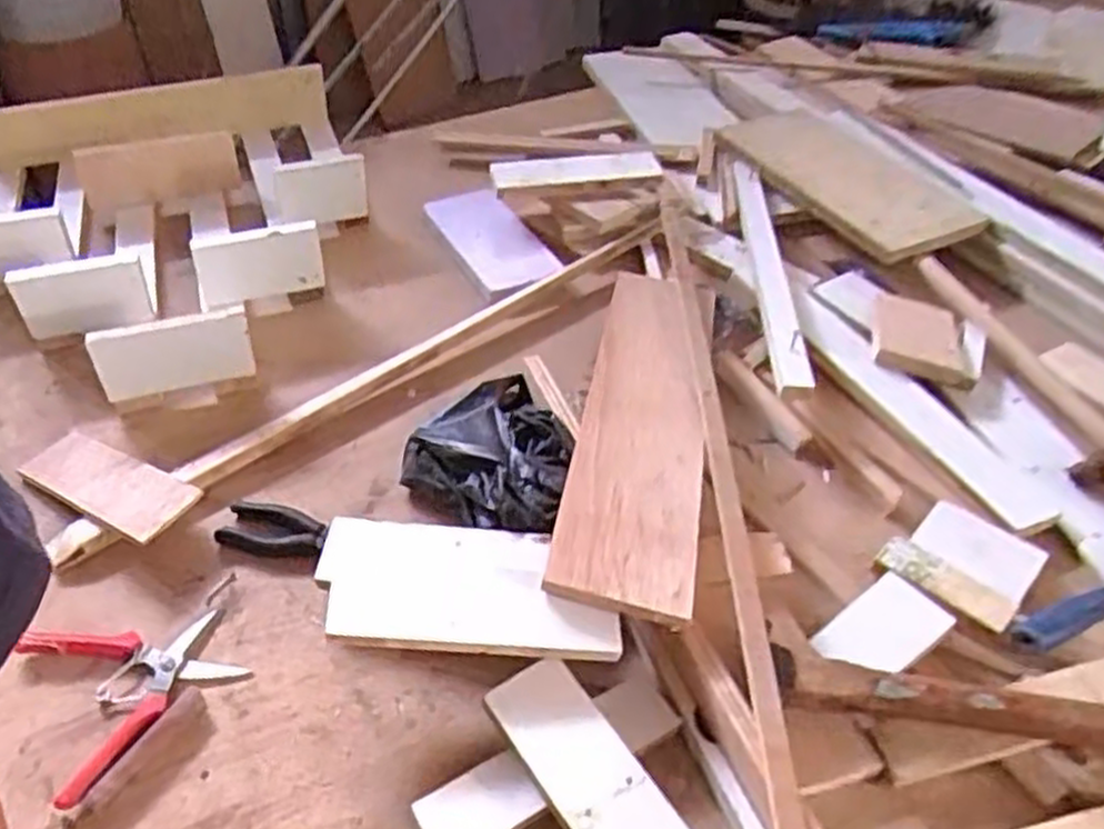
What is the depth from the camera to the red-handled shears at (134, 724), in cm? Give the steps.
Edge pixels: (20, 654), (222, 606)
Actual size parallel to the image plane ≈ 16.4 cm
Size in the image = √((222 − 20)² + (654 − 606)²) = 208 px
Focal length ≈ 860 px
Distance = focal length × actual size / size in the image = 860 × 16.4 / 208 = 67.8 cm
